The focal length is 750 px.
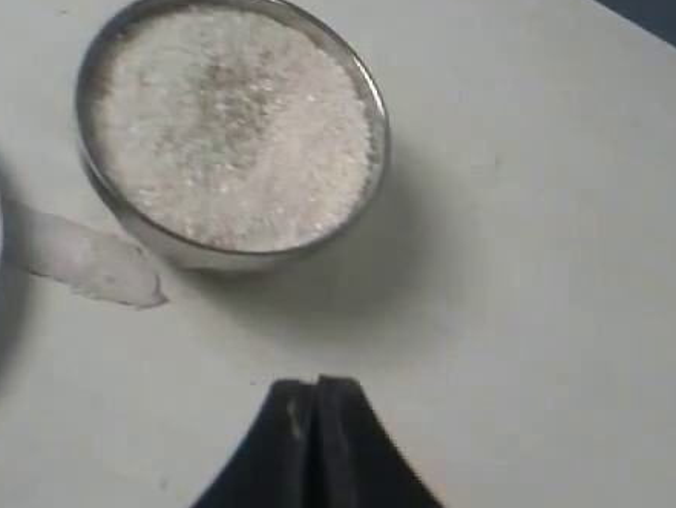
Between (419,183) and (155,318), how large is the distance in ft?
0.551

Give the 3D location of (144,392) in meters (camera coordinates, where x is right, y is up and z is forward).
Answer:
(-0.083, -0.059, 0.325)

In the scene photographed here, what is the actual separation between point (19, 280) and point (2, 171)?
0.054 meters

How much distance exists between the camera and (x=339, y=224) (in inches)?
12.78

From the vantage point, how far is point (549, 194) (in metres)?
0.455

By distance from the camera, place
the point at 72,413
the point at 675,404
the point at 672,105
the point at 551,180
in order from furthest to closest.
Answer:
the point at 672,105, the point at 551,180, the point at 675,404, the point at 72,413

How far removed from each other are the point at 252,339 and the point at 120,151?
0.107 meters

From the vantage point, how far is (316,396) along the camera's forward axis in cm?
10.8

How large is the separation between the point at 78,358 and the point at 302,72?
166 millimetres

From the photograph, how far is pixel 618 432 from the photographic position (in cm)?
40.3

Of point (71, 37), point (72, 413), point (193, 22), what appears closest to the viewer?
point (72, 413)

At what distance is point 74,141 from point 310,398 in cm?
29.1

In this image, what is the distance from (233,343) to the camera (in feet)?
1.142

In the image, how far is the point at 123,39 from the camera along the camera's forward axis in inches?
12.61

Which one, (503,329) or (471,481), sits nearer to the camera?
(471,481)

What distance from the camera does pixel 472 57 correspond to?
48.1 cm

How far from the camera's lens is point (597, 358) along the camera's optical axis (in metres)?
0.418

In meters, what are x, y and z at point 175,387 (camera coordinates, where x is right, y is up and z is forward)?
(-0.071, -0.058, 0.330)

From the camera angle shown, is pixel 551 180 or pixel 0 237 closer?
pixel 0 237

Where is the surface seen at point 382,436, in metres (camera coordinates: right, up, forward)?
(0.006, -0.023, 0.097)

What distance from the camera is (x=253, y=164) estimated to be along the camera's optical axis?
337mm

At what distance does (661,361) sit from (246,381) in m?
0.240

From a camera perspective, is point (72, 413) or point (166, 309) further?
point (166, 309)
